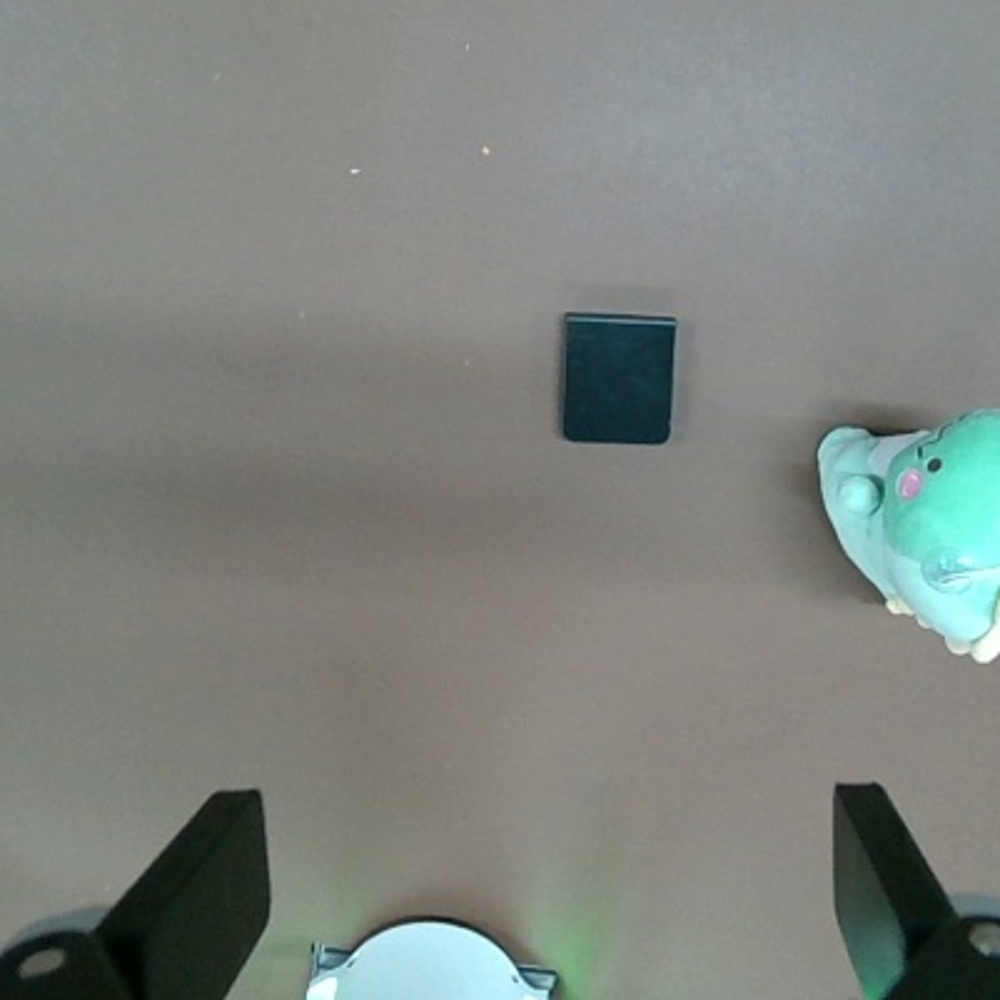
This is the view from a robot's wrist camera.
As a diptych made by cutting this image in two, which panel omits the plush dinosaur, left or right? left
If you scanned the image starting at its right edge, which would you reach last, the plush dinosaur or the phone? the phone
